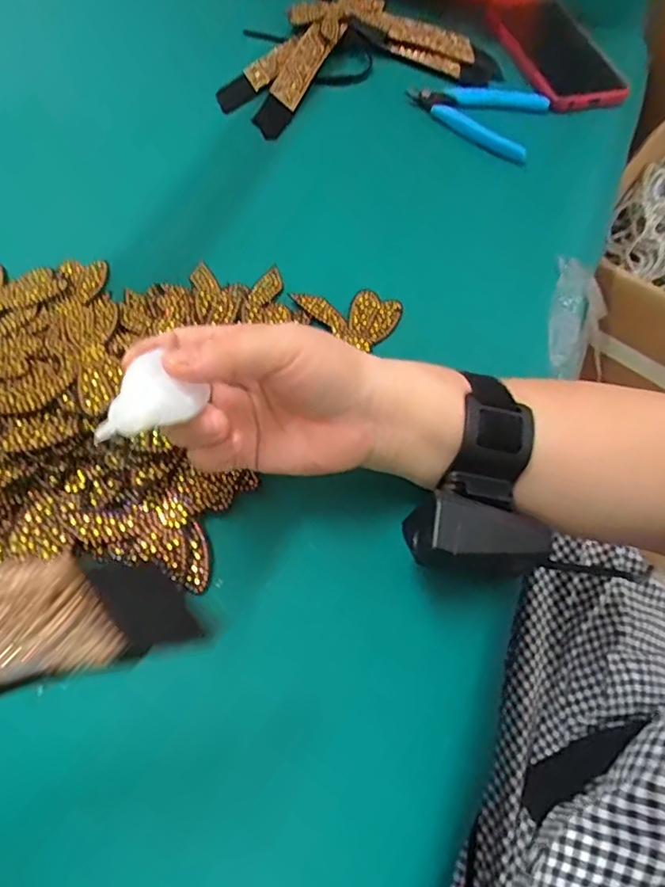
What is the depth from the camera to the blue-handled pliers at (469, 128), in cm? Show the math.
Edge pixels: (408, 96), (525, 148)
Physical size across the view: about 11.0 cm
Apparent size = sqrt((525 - 408)^2 + (148 - 96)^2) = 128 px
Focal length: about 580 px
Depth = focal length * physical size / apparent size = 580 * 11.0 / 128 = 49.8 cm
